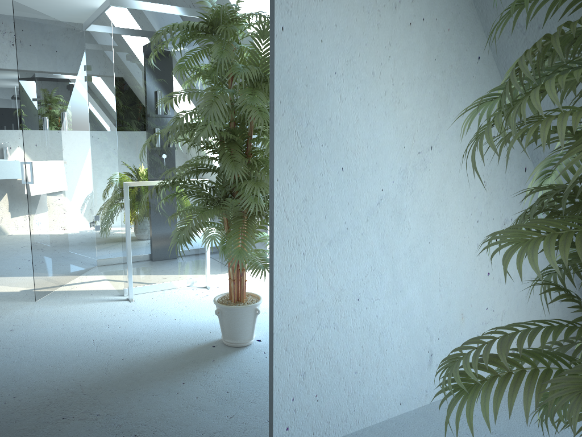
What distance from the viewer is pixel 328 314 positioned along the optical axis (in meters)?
1.91

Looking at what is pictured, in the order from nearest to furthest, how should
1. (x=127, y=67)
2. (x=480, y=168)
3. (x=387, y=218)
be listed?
1. (x=127, y=67)
2. (x=387, y=218)
3. (x=480, y=168)

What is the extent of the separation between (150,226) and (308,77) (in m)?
0.73

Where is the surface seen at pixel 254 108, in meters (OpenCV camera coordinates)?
(-0.12, -0.36, 1.64)

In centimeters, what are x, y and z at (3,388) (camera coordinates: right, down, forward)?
(-78, 46, 137)

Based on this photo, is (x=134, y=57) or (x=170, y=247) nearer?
(x=134, y=57)

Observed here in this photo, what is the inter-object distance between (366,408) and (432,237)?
30.1 inches

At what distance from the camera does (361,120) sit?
1.86m

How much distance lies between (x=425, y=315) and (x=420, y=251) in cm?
30

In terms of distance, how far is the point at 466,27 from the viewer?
2.08m

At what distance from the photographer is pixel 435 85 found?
2.03 meters

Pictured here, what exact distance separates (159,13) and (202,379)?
1.15 meters

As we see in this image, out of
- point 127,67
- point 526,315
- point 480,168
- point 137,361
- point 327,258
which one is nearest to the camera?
point 127,67

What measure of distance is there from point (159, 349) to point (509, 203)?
1.73 m

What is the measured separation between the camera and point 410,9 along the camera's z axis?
1.91 metres

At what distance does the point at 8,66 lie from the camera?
4.17 feet

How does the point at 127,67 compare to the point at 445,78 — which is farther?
the point at 445,78

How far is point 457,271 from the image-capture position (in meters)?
2.27

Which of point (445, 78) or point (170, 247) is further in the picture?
point (445, 78)

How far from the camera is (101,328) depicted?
1.49 metres

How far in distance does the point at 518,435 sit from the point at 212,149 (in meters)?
1.68

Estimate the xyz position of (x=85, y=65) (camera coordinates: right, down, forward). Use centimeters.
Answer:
(-56, -41, 136)

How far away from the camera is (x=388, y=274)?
2044 millimetres
